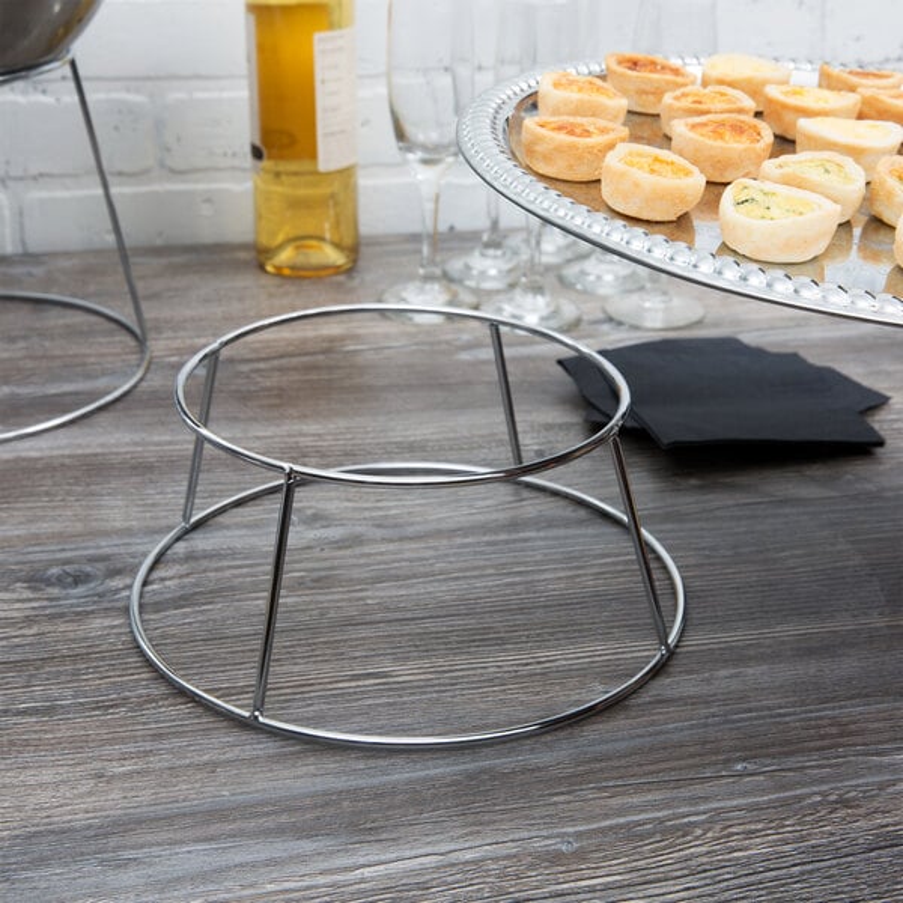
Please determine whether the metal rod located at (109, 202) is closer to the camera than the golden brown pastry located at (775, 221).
no
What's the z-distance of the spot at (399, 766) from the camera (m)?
0.86 m, roughly.
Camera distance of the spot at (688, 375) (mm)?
Roughly 1167 mm.
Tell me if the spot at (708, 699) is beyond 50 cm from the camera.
yes
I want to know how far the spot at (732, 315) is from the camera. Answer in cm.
Close to 133 cm.
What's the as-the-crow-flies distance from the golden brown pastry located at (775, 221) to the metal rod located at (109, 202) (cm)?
About 48 cm apart.
